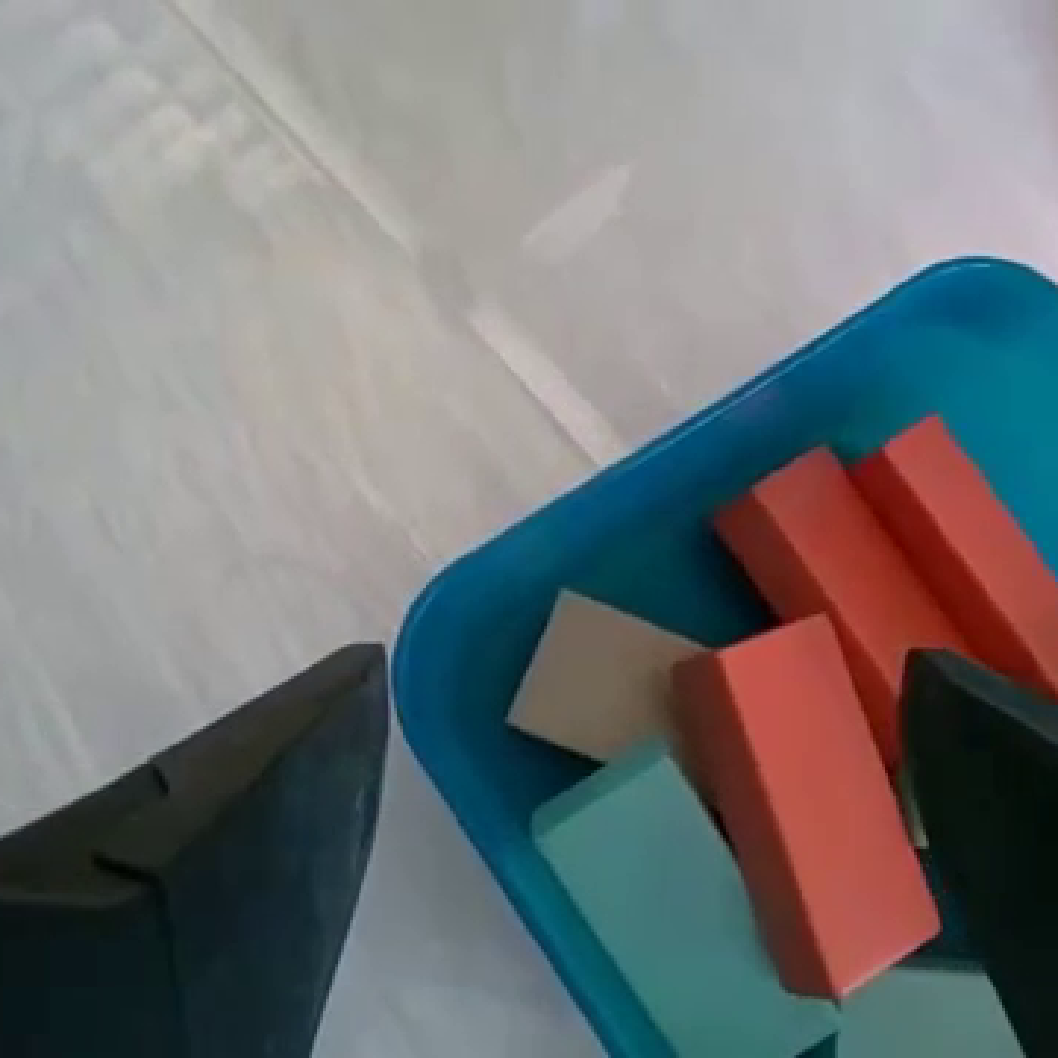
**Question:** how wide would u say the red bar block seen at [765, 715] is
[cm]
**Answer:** 3.0 centimeters

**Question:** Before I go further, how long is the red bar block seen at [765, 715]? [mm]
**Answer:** 60 millimeters

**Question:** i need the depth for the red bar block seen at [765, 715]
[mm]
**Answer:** 164 millimeters

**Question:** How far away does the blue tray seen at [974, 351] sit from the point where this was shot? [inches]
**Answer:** 6.7 inches

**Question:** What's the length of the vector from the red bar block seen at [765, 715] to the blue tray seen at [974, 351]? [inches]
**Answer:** 3.0 inches

